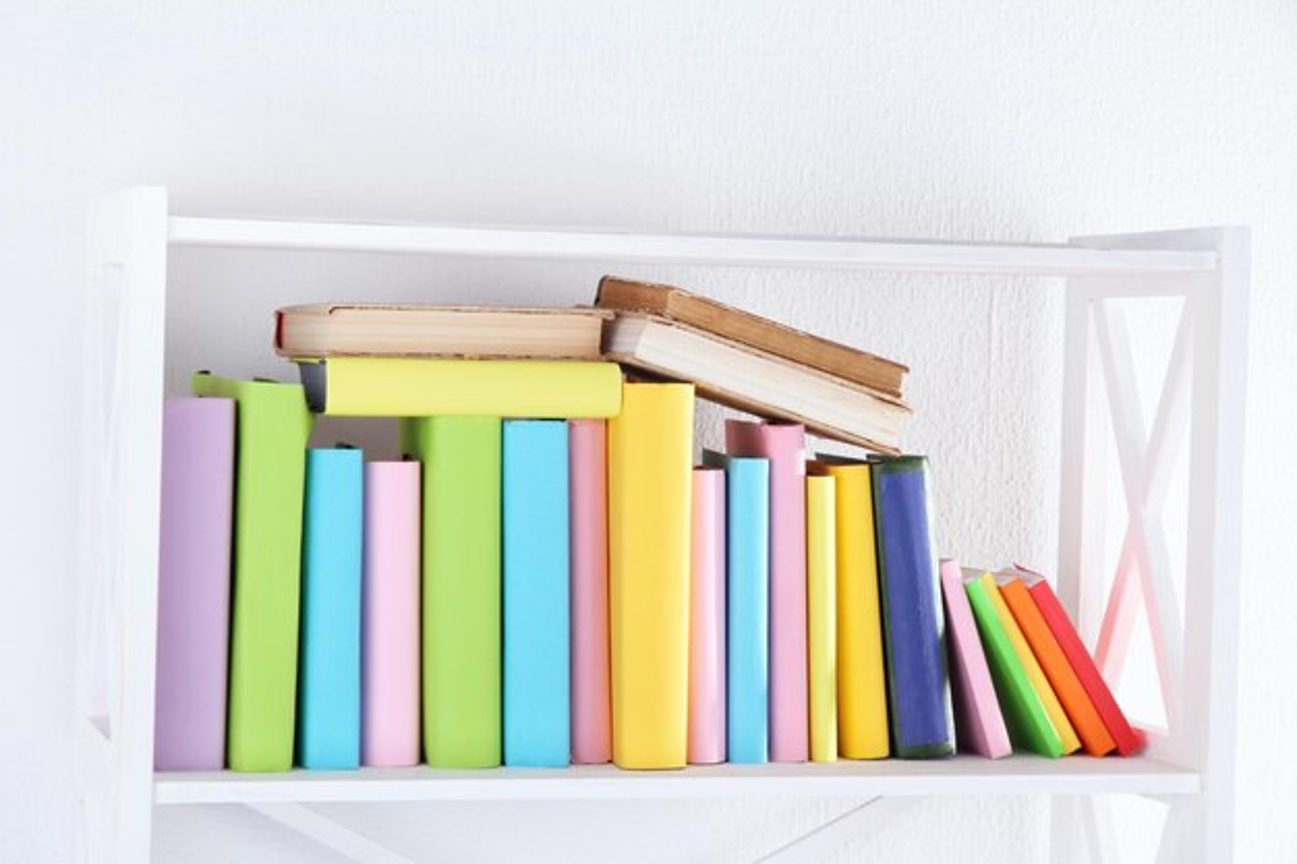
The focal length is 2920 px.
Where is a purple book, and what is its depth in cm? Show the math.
Position in the image: (195, 581)
Endpoints: (187, 767), (199, 398)
Size in the image = √((199 - 187)² + (767 - 398)²) = 369 px
True size ≈ 22.5 cm
Depth = focal length · true size / size in the image = 2920 · 22.5 / 369 = 178.0 cm
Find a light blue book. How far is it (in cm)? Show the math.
Position in the image: (537, 595)
Endpoints: (533, 421), (537, 765)
Size in the image = √((537 - 533)² + (765 - 421)²) = 344 px
True size ≈ 21.4 cm
Depth = focal length · true size / size in the image = 2920 · 21.4 / 344 = 181.7 cm
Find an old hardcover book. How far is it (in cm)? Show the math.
Position in the image: (438, 328)
Endpoints: (276, 328), (599, 332)
Size in the image = √((599 - 276)² + (332 - 328)²) = 323 px
True size ≈ 20.0 cm
Depth = focal length · true size / size in the image = 2920 · 20.0 / 323 = 180.8 cm
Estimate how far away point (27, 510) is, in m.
1.96
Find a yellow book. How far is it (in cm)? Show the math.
Position in the image: (649, 570)
Endpoints: (649, 384), (649, 765)
Size in the image = 765 - 384 = 381 px
True size ≈ 23.7 cm
Depth = focal length · true size / size in the image = 2920 · 23.7 / 381 = 181.6 cm
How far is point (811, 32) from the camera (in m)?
2.09
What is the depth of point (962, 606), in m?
1.90
